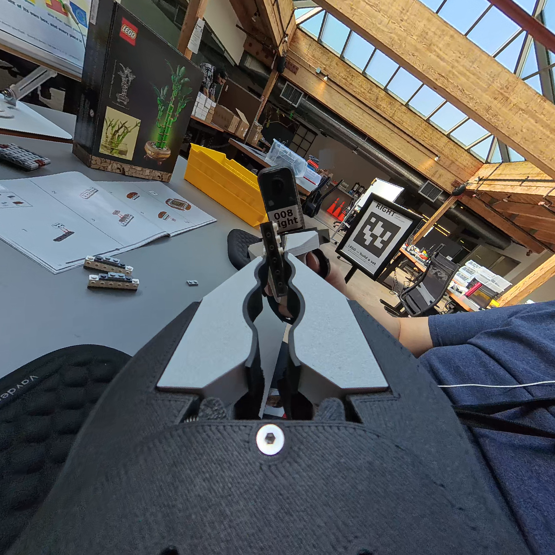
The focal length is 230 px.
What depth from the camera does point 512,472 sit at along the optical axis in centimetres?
20.4

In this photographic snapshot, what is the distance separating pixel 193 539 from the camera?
38mm

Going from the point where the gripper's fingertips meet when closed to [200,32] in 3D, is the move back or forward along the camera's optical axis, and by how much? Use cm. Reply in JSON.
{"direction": "forward", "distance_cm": 353.1}

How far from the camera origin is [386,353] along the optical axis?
73mm

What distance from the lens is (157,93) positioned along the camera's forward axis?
47.0 centimetres

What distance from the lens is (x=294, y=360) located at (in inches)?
2.82

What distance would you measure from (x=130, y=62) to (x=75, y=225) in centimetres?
31.7

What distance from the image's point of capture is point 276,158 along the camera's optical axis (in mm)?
2156

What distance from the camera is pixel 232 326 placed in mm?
84

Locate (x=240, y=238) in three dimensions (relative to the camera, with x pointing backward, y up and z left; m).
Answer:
(-0.544, 0.091, 0.086)

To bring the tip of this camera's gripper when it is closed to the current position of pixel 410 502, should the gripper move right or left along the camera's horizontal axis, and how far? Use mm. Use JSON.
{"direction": "right", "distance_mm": 24}

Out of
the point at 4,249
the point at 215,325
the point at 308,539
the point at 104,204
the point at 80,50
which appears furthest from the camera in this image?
the point at 80,50

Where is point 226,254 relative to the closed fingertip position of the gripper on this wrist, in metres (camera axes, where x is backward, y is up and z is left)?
(-0.335, 0.034, 0.106)

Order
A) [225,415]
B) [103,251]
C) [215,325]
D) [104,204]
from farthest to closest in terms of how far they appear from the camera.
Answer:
[104,204]
[103,251]
[215,325]
[225,415]

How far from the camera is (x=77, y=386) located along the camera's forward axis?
170mm

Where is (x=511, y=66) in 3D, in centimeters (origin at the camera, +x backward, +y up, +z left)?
(-454.0, 411.2, -455.7)

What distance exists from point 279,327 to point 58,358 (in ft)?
0.894

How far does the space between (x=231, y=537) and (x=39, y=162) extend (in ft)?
1.740

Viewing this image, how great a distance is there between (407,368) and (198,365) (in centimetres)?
6.2

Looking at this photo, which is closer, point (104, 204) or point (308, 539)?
point (308, 539)

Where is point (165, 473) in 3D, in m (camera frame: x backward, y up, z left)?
(-0.045, -0.038, 0.022)

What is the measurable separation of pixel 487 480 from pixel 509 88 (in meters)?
5.324

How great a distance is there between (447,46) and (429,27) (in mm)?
365

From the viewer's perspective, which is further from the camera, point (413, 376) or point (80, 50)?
point (80, 50)

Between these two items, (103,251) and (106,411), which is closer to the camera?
(106,411)

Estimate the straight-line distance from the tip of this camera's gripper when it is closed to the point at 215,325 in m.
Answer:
0.079

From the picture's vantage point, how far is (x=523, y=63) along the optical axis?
14.737 ft
